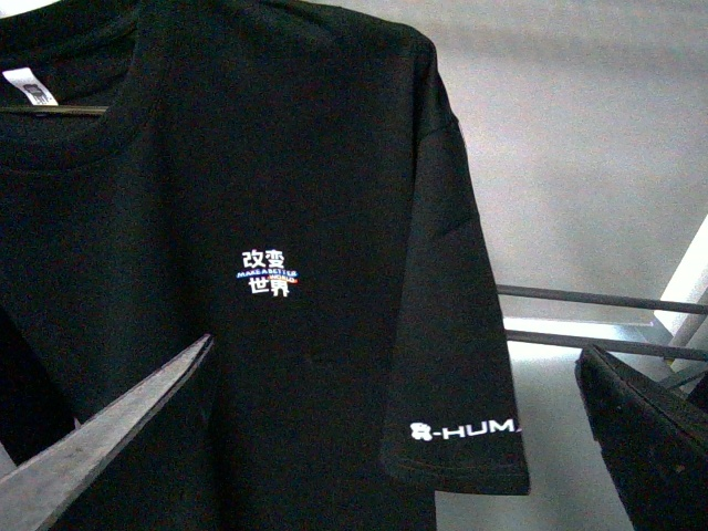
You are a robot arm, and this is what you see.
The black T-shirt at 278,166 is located 20.6 centimetres from the end effector's fingertips.
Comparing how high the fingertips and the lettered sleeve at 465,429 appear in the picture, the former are higher.
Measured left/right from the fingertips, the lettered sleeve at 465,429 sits 5.7 centimetres right.
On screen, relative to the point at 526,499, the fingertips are higher.
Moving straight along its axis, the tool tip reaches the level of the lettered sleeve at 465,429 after 10.3 centimetres.
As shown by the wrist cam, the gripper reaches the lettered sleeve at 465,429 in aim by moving down.
